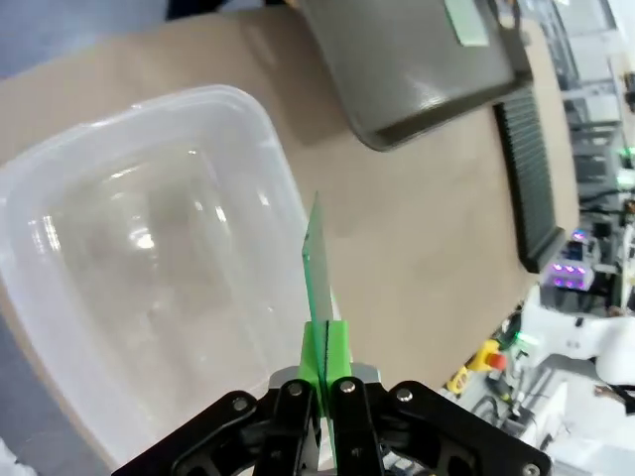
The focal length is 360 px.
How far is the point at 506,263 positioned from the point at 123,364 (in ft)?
2.13

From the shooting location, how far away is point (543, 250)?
66.1 cm

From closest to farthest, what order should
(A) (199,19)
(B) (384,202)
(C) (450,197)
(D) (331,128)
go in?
(A) (199,19) → (D) (331,128) → (B) (384,202) → (C) (450,197)

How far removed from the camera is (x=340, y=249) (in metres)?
0.41

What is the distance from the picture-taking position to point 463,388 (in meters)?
0.79

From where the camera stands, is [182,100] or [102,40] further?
[102,40]

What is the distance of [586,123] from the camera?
238.7 cm

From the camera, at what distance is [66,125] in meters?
0.24

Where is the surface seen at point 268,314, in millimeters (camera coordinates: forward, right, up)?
(367, -59, -62)

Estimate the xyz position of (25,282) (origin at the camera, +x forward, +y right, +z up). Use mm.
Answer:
(229, -255, -23)

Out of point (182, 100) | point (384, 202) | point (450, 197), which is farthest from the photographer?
point (450, 197)

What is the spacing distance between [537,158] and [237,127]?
0.65 metres

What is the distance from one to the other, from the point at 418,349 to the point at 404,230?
18.4cm

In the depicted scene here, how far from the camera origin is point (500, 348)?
87.4 centimetres

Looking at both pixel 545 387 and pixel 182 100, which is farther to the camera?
pixel 545 387

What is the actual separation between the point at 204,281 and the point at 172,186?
93 mm

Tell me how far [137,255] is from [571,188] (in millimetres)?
1021

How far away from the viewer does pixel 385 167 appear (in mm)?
436

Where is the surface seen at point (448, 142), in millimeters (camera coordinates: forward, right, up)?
(502, 189, 171)

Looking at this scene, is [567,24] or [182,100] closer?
[182,100]

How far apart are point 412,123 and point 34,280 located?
41.1 centimetres

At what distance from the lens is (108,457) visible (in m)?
0.28

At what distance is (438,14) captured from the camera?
0.41 m
